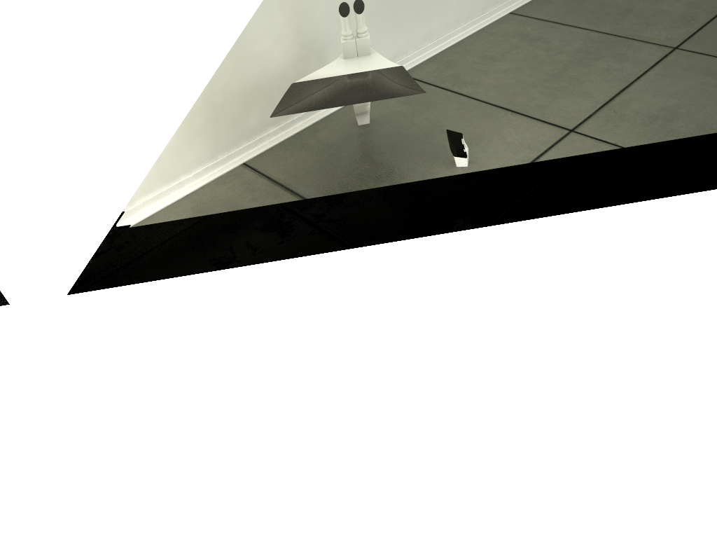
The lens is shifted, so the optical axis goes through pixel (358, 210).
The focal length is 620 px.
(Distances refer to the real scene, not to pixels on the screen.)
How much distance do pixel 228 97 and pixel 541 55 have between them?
998 mm

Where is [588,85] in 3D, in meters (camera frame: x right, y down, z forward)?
(0.66, -0.36, 1.76)

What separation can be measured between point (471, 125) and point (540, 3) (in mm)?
897

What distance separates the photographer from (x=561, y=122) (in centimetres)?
162

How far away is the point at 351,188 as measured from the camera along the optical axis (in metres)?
1.50

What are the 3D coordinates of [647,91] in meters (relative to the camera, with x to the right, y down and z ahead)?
(0.79, -0.33, 1.70)

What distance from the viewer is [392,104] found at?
71.2 inches

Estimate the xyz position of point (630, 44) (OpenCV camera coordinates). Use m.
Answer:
(0.85, -0.52, 1.93)

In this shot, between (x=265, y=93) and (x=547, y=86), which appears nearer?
(x=265, y=93)

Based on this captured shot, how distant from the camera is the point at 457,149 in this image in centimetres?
153

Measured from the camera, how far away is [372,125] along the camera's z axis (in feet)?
5.66

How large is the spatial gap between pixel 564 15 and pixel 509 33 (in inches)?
9.3

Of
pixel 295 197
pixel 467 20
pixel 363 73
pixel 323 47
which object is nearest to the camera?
pixel 295 197

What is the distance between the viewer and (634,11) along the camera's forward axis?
2126 mm

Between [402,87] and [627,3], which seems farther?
[627,3]

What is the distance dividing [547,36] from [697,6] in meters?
0.54

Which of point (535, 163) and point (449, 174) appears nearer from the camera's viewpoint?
point (449, 174)

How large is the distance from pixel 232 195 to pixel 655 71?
1.25m

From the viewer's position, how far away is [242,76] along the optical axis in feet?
5.19

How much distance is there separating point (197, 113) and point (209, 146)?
0.10m

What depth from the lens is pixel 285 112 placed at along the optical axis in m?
1.52

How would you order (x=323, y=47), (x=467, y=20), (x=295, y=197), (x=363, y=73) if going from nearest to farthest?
(x=295, y=197) → (x=363, y=73) → (x=323, y=47) → (x=467, y=20)

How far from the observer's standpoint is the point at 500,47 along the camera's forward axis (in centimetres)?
203
